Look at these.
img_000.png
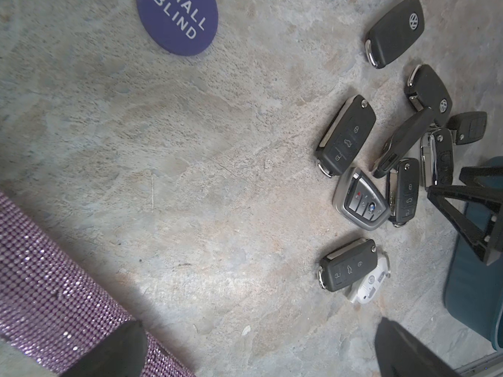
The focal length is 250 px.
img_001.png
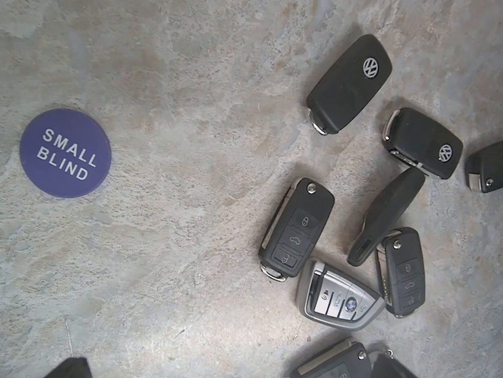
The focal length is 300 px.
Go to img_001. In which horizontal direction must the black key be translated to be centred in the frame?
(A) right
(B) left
(B) left
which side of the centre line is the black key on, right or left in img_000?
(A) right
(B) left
(A) right
